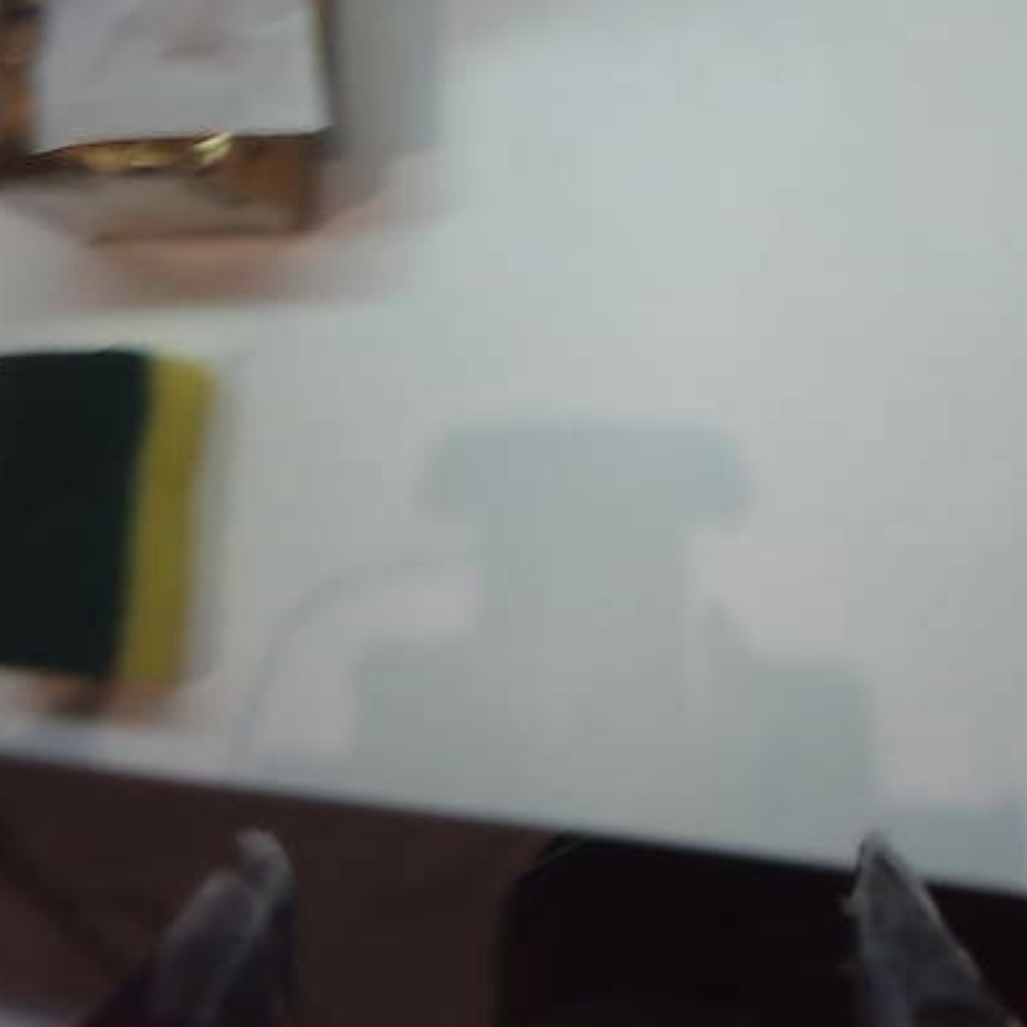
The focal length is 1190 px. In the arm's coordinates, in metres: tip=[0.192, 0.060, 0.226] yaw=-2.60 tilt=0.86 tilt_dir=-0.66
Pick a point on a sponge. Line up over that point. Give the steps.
Sponge: at (79, 554)
Going straight down, the gripper lands at: (1000, 751)
Error right in the picture: about -0.267 m
Error up in the picture: about 0.050 m
Picture right, in the arm's axes = (cos(yaw), sin(yaw)) = (cos(-2.60), sin(-2.60)) = (-0.857, -0.516)
Picture up, in the arm's axes = (-sin(yaw), cos(yaw)) = (0.516, -0.857)
Move = error right * picture right + error up * picture up = -0.267 * (-0.857, -0.516) + 0.050 * (0.516, -0.857) = (0.255, 0.095) m
Target = tip + move = (0.192, 0.060) + (0.255, 0.095) = (0.447, 0.155) m
Distance to move = sqrt(0.255^2 + 0.095^2) = 0.272 m
Lined up to begin with (within 0.02 m)? 0.272 >= 0.02, so no
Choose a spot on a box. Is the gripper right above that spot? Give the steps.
Box: at (218, 182)
Going straight down, the gripper lands at: (1000, 751)
Error right in the picture: about -0.209 m
Error up in the picture: about 0.154 m
Picture right, in the arm's axes = (cos(yaw), sin(yaw)) = (cos(-2.60), sin(-2.60)) = (-0.857, -0.516)
Picture up, in the arm's axes = (-sin(yaw), cos(yaw)) = (0.516, -0.857)
Move = error right * picture right + error up * picture up = -0.209 * (-0.857, -0.516) + 0.154 * (0.516, -0.857) = (0.259, -0.024) m
Target = tip + move = (0.192, 0.060) + (0.259, -0.024) = (0.451, 0.036) m
Distance to move = sqrt(0.259^2 + (-0.024)^2) = 0.260 m
Lined up (within 0.02 m)? 0.260 >= 0.02, so no
